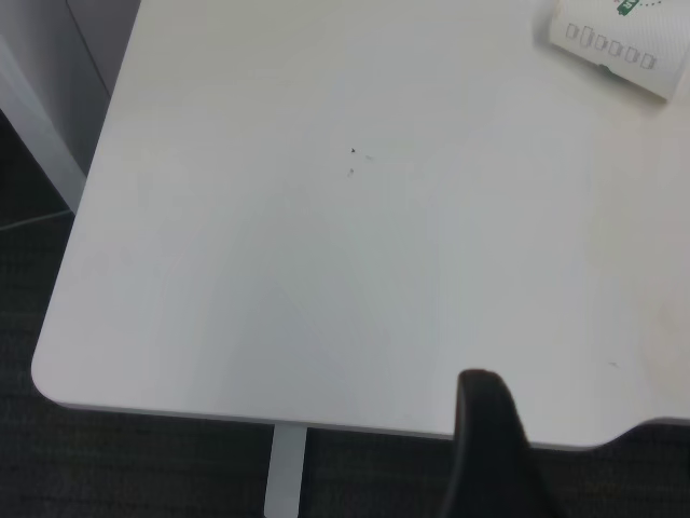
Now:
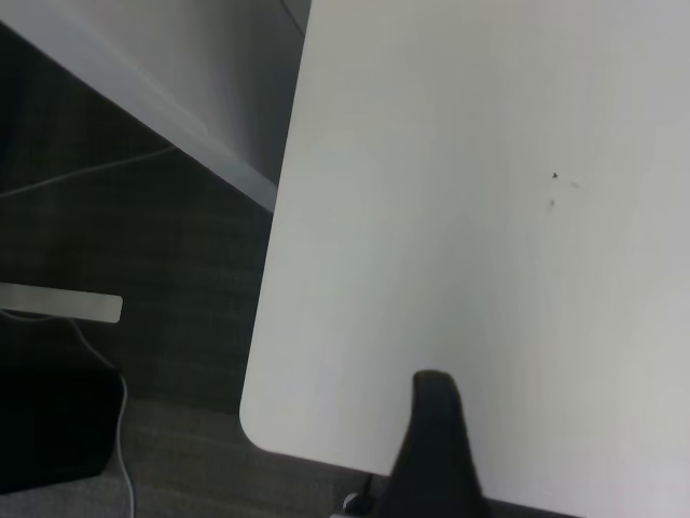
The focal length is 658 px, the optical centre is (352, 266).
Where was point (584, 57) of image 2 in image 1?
[377, 68]
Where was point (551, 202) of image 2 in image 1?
[352, 171]
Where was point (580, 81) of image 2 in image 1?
[374, 85]
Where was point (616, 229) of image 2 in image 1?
[404, 192]
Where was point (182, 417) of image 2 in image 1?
out of view
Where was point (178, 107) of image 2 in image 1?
[1, 48]
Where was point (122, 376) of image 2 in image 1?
out of view
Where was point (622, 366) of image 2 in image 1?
[412, 298]
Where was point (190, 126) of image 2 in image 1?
[9, 76]
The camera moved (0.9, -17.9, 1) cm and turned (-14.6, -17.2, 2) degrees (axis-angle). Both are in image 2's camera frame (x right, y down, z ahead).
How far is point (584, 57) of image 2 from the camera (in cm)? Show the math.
Same point in image 1: (377, 68)
Lens distortion: small
Without the rotation = (377, 68) rotated by (14.6, 17.2, -2) degrees = (589, -161)
Parallax in y = -161 - 57 = -218 px
Pixels from centre = -161 - 266 = -427 px
Depth = (focal length * move down - pixels from centre * move ahead) / parallax = (658 * (-17.9) - (-427) * 1) / (-218) = (-11778.2 - (-427)) / (-218) = -11351.2 / (-218) = 52.1 cm
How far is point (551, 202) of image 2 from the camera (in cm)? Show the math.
Same point in image 1: (352, 171)
Lens distortion: small
Without the rotation = (352, 171) rotated by (14.6, 17.2, -2) degrees = (558, -25)
Parallax in y = -25 - 202 = -227 px
Pixels from centre = -25 - 266 = -291 px
Depth = (focal length * move down - pixels from centre * move ahead) / parallax = (658 * (-17.9) - (-291) * 1) / (-227) = (-11778.2 - (-291)) / (-227) = -11487.2 / (-227) = 50.6 cm
